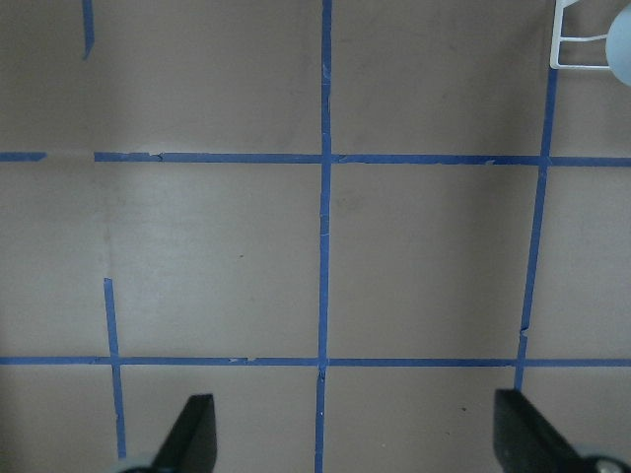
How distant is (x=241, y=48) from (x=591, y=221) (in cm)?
43.0

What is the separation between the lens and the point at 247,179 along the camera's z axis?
1.657 ft

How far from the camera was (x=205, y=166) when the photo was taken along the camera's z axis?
501mm

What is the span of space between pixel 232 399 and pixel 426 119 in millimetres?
400

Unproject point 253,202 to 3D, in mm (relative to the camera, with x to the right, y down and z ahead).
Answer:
(-71, -38, 510)

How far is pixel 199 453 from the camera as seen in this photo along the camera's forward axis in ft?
0.42

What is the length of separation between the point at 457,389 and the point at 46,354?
498 millimetres

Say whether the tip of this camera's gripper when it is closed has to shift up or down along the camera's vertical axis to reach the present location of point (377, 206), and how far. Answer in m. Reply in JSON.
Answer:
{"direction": "up", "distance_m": 0.091}

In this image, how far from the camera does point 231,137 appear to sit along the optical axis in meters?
0.49

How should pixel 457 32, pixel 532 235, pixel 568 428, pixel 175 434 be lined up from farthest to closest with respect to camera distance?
pixel 568 428 > pixel 532 235 > pixel 457 32 > pixel 175 434

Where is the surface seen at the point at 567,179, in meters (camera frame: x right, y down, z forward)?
(0.277, -0.063, 0.508)

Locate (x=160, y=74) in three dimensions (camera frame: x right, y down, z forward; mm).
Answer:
(-165, -170, 481)

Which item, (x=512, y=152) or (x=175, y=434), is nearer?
(x=175, y=434)

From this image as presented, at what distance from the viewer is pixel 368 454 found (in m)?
0.58

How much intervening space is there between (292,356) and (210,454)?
0.42 meters

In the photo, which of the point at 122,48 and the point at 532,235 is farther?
the point at 532,235

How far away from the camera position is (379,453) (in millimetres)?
580

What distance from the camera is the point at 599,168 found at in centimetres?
50.6

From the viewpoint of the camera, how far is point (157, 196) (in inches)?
19.99

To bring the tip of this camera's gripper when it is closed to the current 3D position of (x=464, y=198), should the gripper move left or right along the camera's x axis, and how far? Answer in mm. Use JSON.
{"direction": "right", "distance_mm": 152}

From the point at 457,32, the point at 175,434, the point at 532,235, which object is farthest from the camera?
the point at 532,235

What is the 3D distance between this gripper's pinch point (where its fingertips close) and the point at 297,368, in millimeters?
408

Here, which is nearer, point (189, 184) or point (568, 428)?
point (189, 184)

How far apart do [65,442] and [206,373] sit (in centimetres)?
20.5

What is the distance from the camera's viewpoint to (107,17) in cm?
46.8

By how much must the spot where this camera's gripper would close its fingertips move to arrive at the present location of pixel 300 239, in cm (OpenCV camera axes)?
(-3.1, -5.4, 36.0)

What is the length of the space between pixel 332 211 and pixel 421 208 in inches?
3.91
